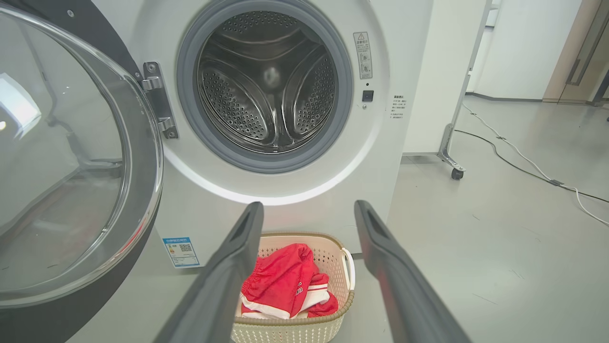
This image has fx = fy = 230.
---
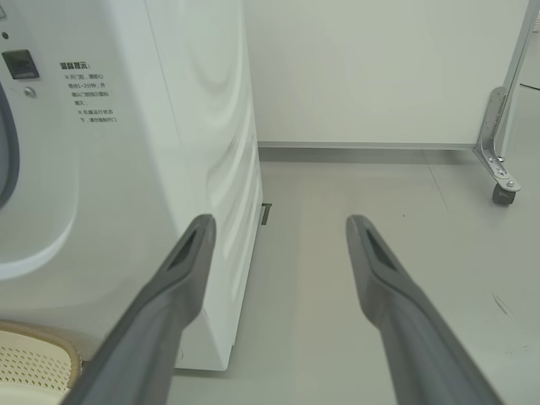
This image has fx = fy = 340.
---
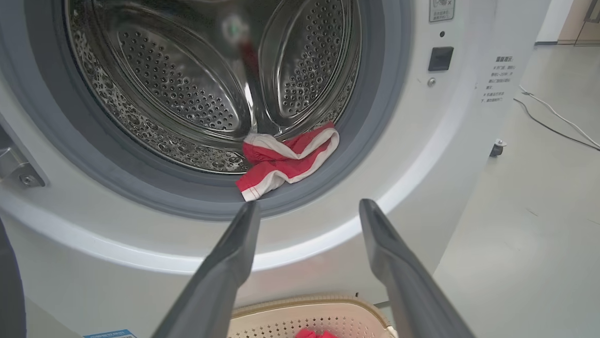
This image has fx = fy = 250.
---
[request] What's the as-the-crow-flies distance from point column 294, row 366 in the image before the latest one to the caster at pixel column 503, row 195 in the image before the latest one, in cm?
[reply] About 63.6cm.
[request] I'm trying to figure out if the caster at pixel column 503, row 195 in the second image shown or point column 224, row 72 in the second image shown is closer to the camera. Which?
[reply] Point column 224, row 72 in the second image shown.
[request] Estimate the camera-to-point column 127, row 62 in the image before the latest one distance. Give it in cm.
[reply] About 23.3cm.
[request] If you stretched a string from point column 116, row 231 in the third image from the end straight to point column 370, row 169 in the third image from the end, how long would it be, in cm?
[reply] About 47.9cm.
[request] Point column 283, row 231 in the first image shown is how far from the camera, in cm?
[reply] About 61.5cm.
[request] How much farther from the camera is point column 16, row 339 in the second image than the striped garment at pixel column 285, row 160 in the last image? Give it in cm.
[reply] 15.0cm.
